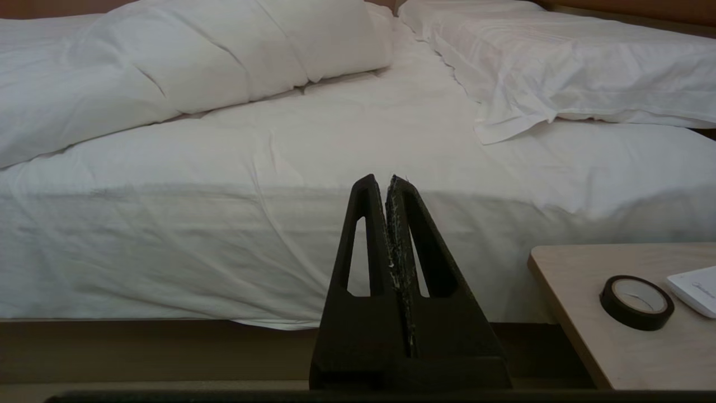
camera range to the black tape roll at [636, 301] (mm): 351
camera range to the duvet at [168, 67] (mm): 557
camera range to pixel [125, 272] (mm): 513
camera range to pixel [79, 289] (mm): 534
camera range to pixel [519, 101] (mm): 503
